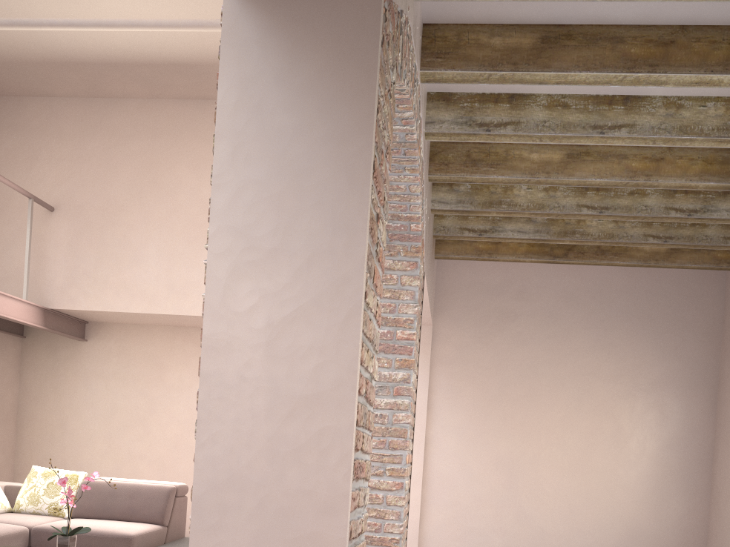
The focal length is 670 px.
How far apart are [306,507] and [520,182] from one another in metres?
2.99

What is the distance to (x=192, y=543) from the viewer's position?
1536 millimetres

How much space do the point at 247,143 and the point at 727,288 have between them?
5382mm

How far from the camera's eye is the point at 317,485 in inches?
60.4

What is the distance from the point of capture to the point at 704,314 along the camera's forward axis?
5913 mm

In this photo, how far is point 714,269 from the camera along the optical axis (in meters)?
5.44

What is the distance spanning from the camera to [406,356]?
3.82 metres

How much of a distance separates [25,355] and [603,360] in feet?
19.4

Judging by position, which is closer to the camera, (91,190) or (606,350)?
(606,350)

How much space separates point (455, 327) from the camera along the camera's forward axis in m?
6.16

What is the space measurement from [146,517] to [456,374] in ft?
9.59

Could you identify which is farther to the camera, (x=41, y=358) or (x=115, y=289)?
(x=41, y=358)

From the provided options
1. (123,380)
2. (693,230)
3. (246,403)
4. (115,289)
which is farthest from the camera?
(123,380)

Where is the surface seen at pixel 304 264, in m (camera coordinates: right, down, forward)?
(-0.14, -0.02, 1.67)

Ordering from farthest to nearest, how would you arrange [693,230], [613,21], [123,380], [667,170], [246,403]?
[123,380] > [693,230] > [667,170] > [613,21] > [246,403]

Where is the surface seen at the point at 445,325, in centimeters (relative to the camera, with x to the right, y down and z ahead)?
(73, 46, 617)

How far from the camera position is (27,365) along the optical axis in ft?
24.0

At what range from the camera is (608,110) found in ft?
11.6

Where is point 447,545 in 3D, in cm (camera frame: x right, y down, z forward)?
(74, 240, 566)

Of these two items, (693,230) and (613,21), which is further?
(693,230)

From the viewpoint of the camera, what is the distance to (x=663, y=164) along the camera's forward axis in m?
3.98

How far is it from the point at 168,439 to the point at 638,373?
4.68 metres

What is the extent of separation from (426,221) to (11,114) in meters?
4.97
